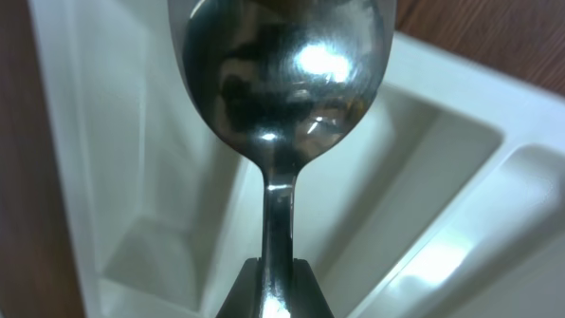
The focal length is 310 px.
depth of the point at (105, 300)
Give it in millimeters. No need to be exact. 303 mm
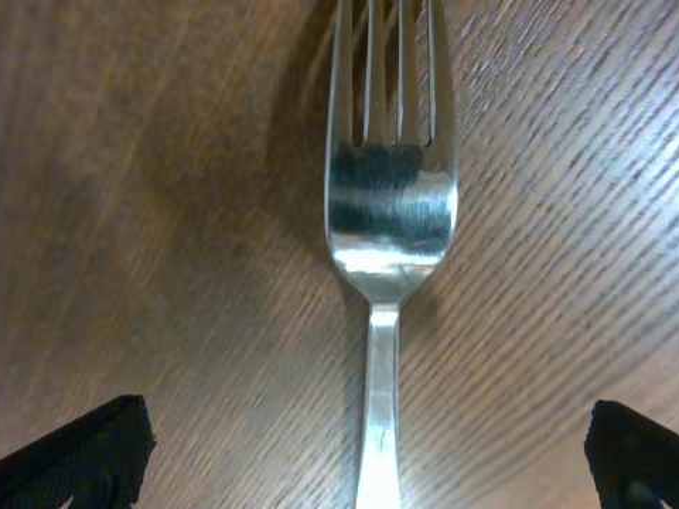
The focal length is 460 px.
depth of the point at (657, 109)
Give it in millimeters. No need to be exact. 98 mm
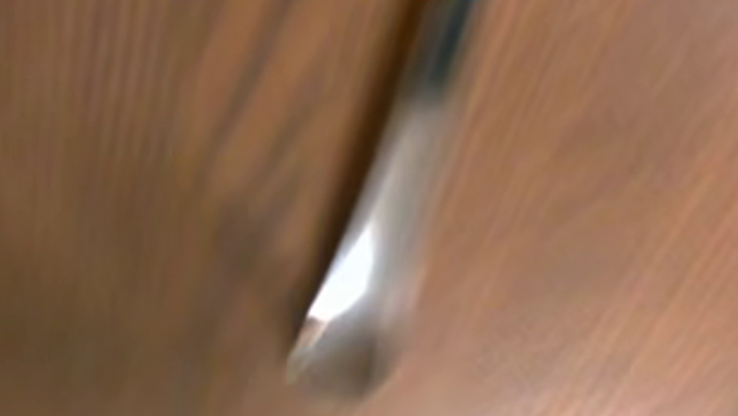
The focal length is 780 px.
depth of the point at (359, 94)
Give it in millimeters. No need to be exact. 134 mm
